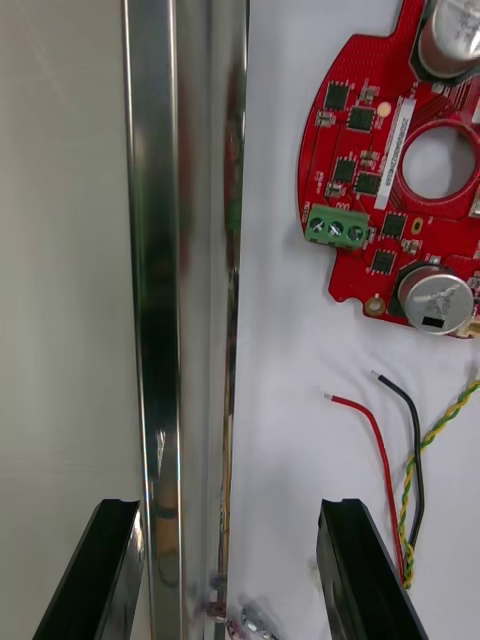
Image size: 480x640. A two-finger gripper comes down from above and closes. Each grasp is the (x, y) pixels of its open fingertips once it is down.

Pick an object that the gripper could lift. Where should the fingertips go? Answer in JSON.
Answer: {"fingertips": [[321, 278], [339, 165]]}

